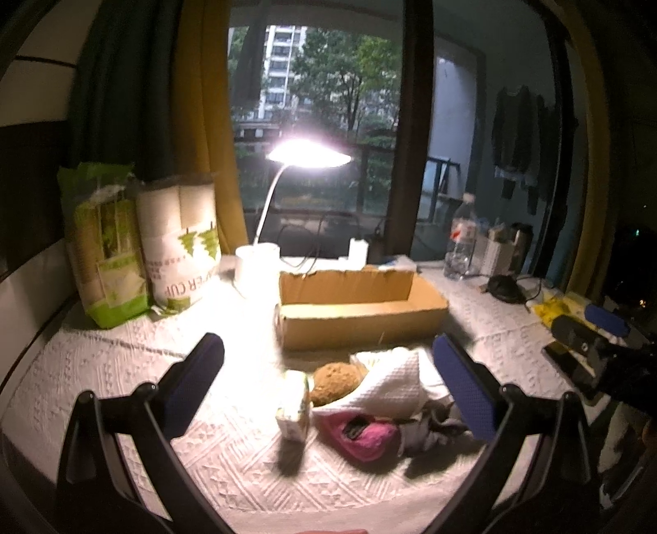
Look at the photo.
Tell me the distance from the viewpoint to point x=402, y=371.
236 millimeters

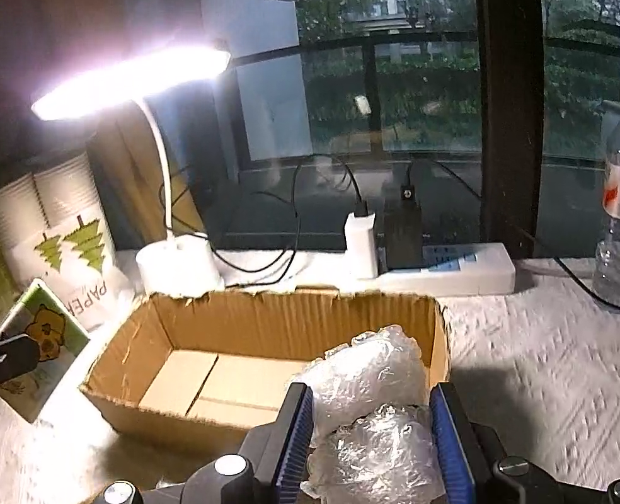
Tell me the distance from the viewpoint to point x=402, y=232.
377 millimeters

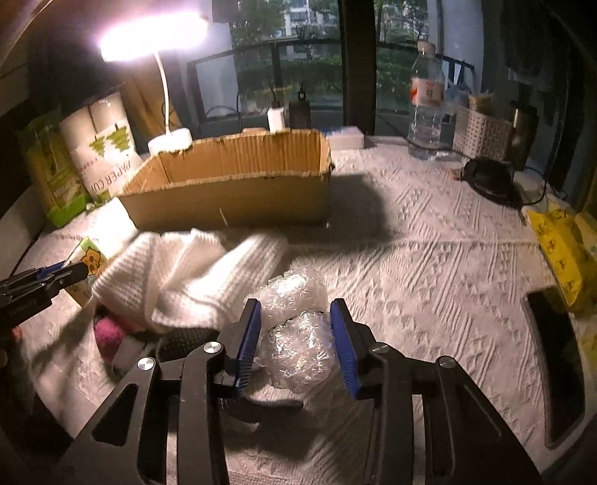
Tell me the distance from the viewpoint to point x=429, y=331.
146 millimeters

